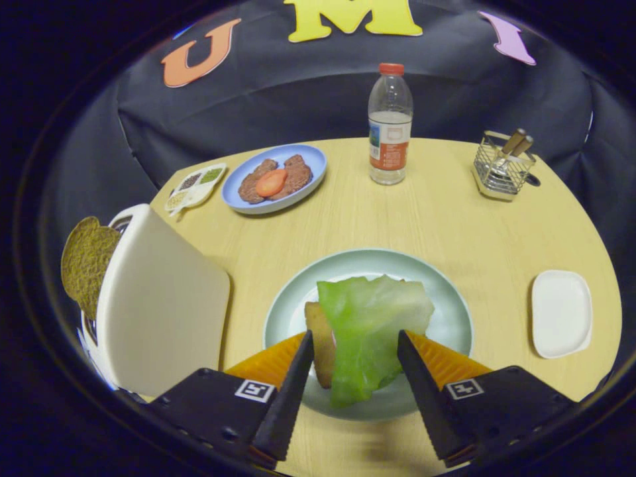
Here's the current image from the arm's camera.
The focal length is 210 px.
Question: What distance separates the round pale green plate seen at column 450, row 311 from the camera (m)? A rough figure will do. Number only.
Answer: 0.17

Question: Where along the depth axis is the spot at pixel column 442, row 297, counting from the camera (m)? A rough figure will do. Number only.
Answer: 0.19

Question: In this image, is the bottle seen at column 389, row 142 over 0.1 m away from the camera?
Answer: yes

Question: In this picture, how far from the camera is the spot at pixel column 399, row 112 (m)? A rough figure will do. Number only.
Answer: 0.22

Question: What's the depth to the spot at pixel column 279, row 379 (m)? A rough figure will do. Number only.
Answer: 0.08

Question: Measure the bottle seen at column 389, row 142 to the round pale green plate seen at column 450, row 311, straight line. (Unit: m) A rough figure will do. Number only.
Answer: 0.27

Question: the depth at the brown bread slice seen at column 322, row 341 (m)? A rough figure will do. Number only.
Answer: 0.17

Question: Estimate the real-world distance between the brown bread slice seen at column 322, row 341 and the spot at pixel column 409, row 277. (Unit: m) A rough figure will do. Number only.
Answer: 0.12

